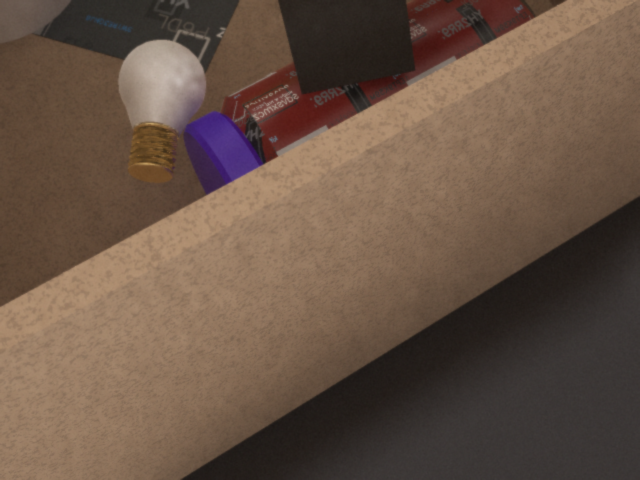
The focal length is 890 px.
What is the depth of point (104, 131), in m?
0.389
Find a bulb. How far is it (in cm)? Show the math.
Pixel: (159, 104)
Edges: (157, 40), (172, 177)
Span in pixels = sqrt((172 - 157)^2 + (177 - 40)^2) = 138 px
Physical span: about 5.0 cm
Depth = focal length * physical span / span in pixels = 890 * 5.0 / 138 = 32.2 cm
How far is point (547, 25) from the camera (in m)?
0.205
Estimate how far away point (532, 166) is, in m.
0.265
